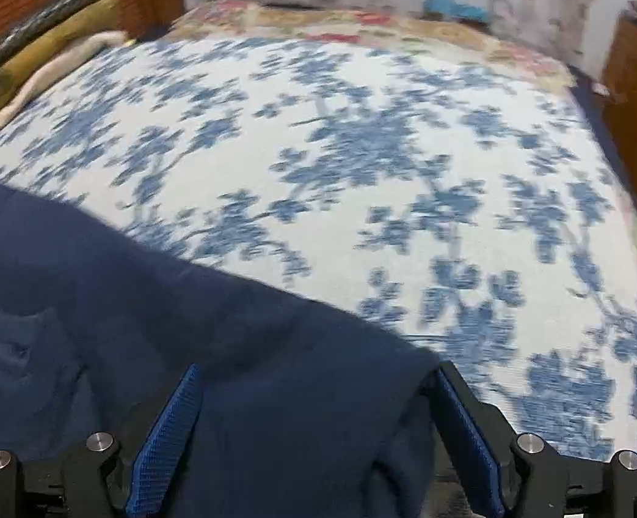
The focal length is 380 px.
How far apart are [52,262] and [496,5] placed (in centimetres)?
208.4

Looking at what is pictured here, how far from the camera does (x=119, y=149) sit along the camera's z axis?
217mm

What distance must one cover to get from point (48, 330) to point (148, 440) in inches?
2.93

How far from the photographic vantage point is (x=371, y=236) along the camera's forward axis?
16.5 cm

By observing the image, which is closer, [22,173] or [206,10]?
[22,173]

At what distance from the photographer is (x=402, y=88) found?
25.2 centimetres

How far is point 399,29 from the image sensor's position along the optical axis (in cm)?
108.7

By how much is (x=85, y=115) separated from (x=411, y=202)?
0.883ft

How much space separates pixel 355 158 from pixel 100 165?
160mm

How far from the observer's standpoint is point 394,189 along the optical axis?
0.184 m

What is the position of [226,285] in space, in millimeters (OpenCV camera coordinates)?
(-29, 8, 116)

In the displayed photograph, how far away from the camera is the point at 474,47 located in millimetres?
1021

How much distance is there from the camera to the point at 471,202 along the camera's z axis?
17.9 centimetres

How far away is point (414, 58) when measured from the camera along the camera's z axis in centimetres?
28.7

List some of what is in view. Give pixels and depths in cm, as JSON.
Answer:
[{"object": "shirt", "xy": [109, 323], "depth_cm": 11.1}, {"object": "bedspread", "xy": [383, 170], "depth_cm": 19.4}]

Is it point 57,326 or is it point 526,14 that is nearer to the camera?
point 57,326

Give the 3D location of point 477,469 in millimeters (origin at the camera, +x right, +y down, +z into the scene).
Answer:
(36, 47, 69)

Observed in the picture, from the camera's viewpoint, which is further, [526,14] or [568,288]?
[526,14]
